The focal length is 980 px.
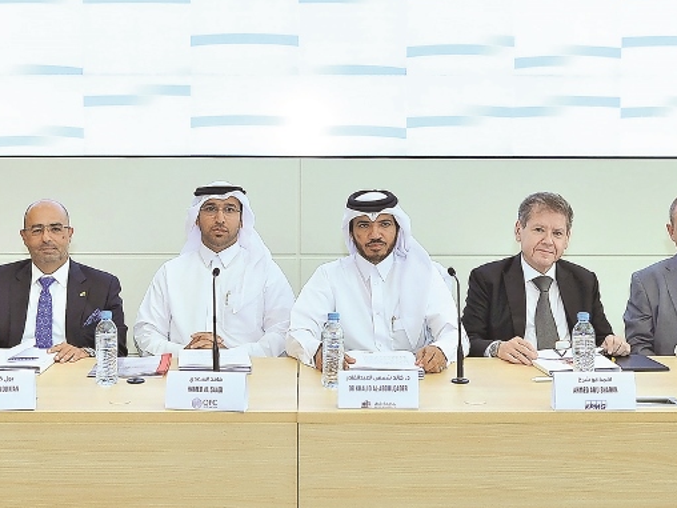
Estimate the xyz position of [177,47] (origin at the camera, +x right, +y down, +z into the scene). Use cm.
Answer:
(-73, -93, 438)

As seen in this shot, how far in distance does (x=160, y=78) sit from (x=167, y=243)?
75cm

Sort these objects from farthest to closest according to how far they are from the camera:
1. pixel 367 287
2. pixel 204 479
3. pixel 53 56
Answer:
pixel 53 56 > pixel 367 287 > pixel 204 479

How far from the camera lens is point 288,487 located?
7.61 ft

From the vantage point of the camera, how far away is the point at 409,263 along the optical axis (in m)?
3.60

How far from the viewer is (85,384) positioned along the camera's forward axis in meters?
2.65

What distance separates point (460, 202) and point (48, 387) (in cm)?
232

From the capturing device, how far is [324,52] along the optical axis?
4.41 meters

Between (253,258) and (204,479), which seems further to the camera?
(253,258)

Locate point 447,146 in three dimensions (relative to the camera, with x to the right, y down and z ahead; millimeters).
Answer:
(495, -494, 4480)

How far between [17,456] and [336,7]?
8.94 feet

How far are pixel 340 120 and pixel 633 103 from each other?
1342 mm

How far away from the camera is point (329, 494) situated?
2.32 metres

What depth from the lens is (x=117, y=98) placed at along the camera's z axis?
4395 mm

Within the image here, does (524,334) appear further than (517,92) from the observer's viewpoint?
No

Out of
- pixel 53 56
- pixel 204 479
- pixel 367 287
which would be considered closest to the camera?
pixel 204 479

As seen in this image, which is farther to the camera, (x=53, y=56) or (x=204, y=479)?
(x=53, y=56)

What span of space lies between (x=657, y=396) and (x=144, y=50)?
2807 mm

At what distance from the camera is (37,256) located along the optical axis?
12.1 feet

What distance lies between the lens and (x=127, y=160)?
436cm

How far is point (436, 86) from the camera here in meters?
4.45

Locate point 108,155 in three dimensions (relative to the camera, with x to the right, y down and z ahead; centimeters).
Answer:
(-104, -45, 440)

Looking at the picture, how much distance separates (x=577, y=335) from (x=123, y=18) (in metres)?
2.59
